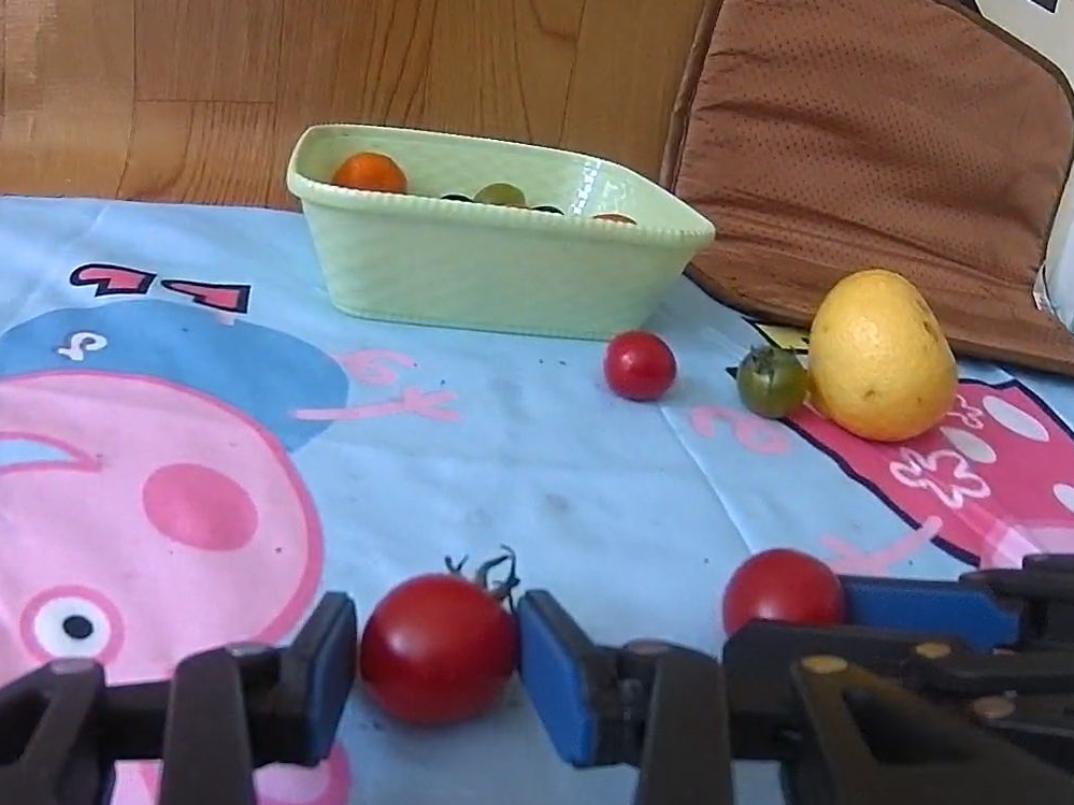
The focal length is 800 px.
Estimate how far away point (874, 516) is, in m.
0.236
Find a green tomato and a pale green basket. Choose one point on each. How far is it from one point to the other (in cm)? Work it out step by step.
Green tomato: at (768, 378), depth ≈ 27.6 cm
Pale green basket: at (415, 257), depth ≈ 28.7 cm
Gap in the image plane ≈ 13.6 cm
Depth gap = 28.7 − 27.6 = 1.1 cm
Straight-line distance = √(gap in the image plane² + depth gap²) = √(13.6² + 1.1²) = 13.6 cm
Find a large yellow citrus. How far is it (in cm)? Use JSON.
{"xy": [882, 363], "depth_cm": 25.3}
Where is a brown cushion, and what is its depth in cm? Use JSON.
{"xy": [857, 120], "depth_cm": 46.1}
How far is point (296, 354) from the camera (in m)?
0.276
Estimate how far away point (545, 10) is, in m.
0.432
